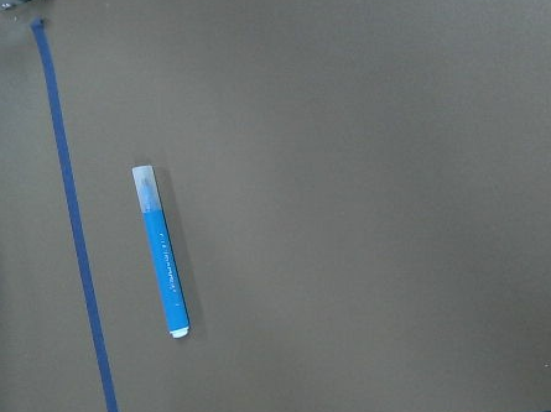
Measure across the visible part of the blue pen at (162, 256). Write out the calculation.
True span ≈ 13.4 cm
Endpoints: (142, 165), (181, 337)
Span in pixels = √((181 - 142)² + (337 - 165)²) = 176 px
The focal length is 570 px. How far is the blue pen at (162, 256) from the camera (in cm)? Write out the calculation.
Depth = focal length × true span / span in pixels = 570 × 13.4 / 176 = 43.4 cm
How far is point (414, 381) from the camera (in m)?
0.39
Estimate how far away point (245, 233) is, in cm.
42.4
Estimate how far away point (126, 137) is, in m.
0.45
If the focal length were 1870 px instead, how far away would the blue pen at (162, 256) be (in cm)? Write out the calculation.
Depth = focal length × true span / span in pixels = 1870 × 13.4 / 176 = 142.4 cm
